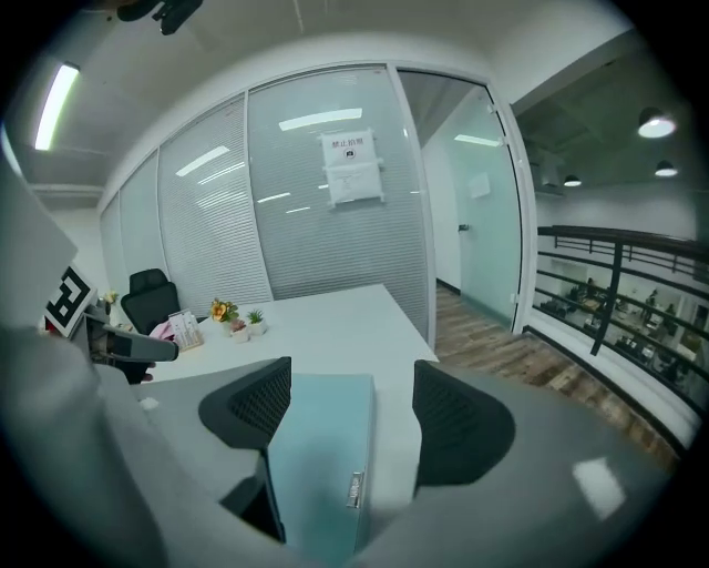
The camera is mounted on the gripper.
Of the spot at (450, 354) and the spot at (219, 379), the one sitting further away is the spot at (450, 354).
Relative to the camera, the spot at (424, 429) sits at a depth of 7 cm.
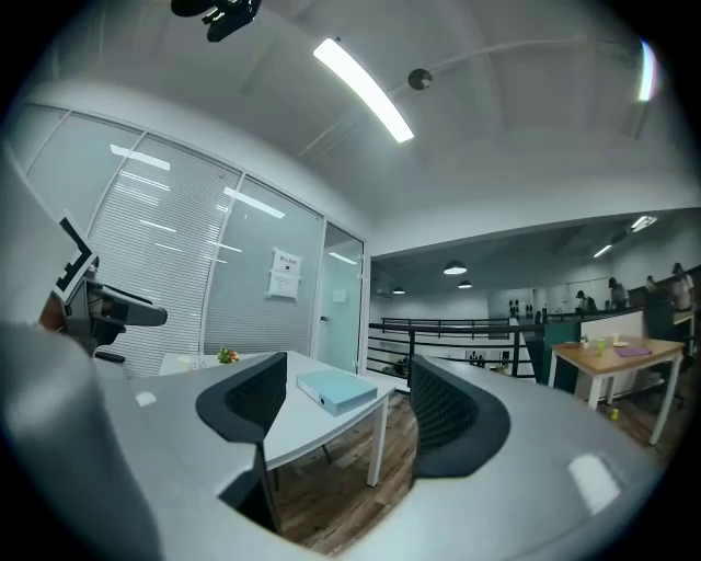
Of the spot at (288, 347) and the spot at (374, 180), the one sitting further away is the spot at (374, 180).
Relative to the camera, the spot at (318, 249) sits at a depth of 194 cm.
